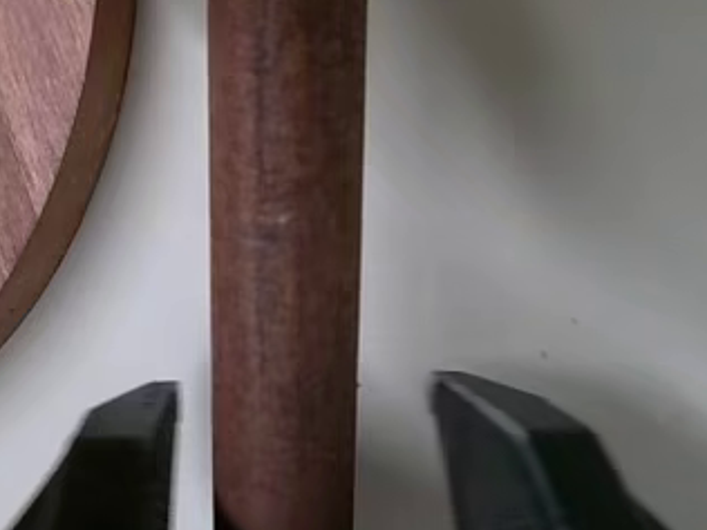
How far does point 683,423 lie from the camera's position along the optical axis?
115 mm

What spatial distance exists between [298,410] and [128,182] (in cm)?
6.0

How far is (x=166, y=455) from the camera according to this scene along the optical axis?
0.271 feet

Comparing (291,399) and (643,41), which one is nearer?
(291,399)

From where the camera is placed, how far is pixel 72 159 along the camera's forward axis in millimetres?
116

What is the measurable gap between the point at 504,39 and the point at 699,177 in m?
0.029

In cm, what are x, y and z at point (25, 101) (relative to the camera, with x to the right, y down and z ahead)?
(-4.3, -2.2, 11.3)

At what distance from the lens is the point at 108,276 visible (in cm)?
12.4

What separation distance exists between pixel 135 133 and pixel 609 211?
0.064 metres

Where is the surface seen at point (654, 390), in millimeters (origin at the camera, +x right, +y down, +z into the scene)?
(37, 16, 115)

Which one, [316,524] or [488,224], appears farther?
[488,224]

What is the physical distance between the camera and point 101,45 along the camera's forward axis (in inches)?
4.58

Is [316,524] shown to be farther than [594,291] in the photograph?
No

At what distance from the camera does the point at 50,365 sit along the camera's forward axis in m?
0.125

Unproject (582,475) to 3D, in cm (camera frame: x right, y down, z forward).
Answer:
(1.9, 1.8, 7.7)

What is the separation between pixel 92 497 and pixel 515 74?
75 mm

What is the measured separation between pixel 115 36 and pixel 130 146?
1.5cm

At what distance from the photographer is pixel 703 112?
11.4 cm

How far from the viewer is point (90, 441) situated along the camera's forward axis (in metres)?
0.078

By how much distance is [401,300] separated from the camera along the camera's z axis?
0.386 feet

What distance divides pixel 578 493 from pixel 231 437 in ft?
0.096
